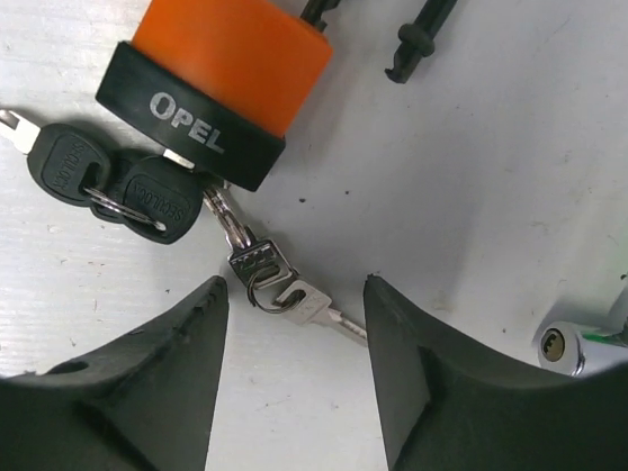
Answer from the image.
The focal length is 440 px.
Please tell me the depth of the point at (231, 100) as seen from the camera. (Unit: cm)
about 10.2 centimeters
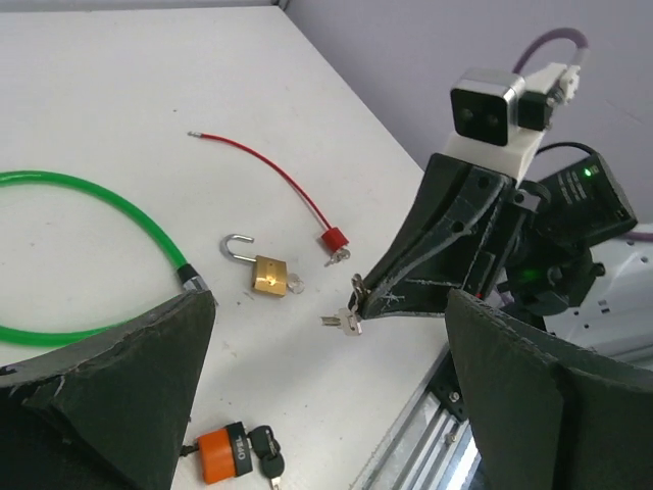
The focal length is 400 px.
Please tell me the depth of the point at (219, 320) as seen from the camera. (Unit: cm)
about 44.2 centimeters
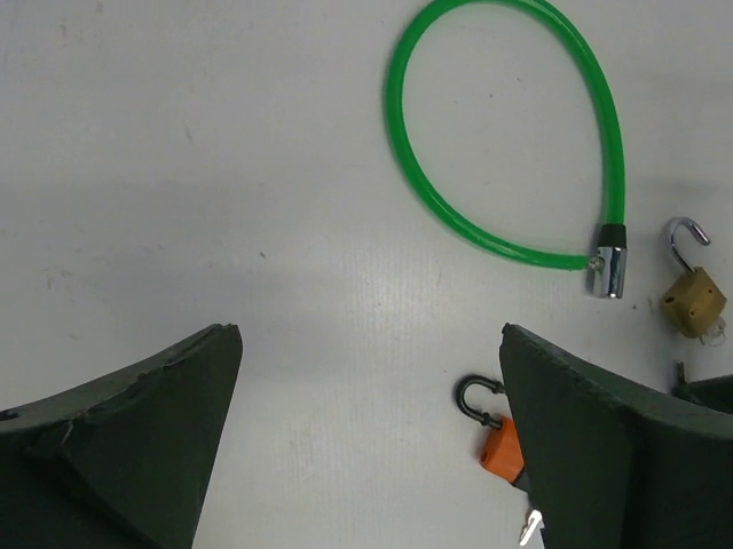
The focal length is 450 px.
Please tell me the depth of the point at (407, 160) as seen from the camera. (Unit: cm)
about 31.6 centimeters
